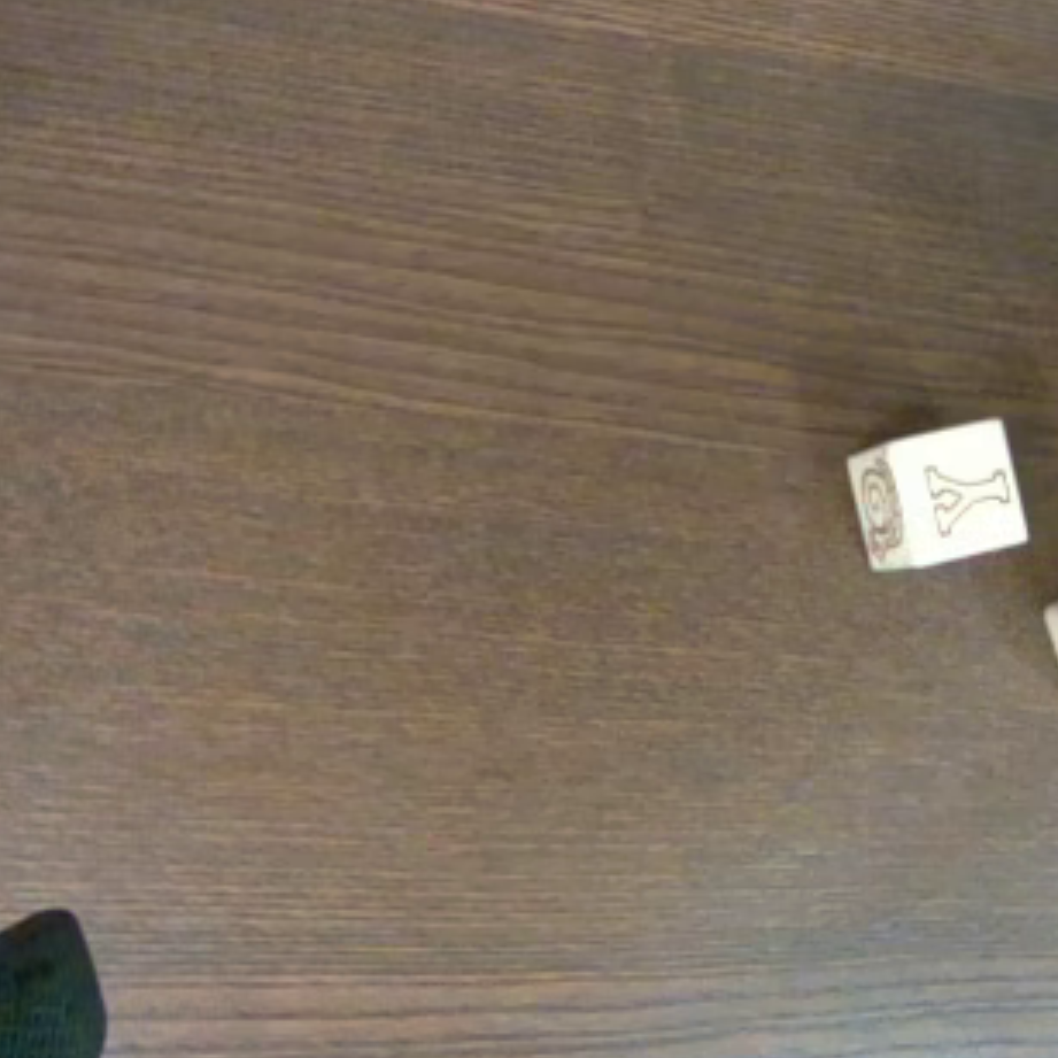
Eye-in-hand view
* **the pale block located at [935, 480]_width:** 0.039 m
